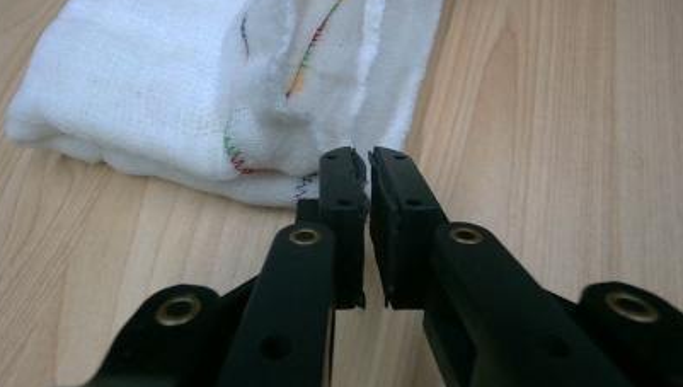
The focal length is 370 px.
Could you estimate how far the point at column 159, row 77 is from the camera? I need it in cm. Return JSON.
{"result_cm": 11.7}
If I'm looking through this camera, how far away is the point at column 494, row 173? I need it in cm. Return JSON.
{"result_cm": 12.5}
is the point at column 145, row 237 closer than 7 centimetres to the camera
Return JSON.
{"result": false}
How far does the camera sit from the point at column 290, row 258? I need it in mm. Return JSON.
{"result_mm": 68}
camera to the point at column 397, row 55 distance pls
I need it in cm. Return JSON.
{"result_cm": 13.0}
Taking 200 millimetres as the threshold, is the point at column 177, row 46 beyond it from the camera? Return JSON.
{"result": false}
